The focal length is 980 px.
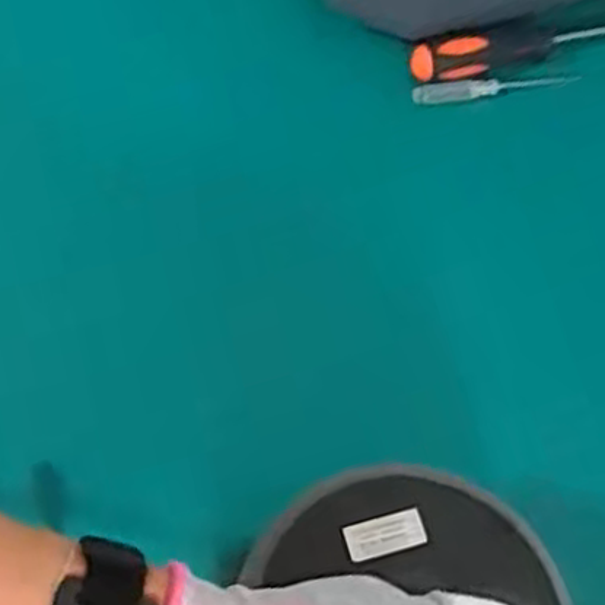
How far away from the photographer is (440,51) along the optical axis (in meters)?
0.626

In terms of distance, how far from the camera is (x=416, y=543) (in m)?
0.455

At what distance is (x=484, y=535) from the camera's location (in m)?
0.455

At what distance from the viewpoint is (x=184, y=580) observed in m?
0.331
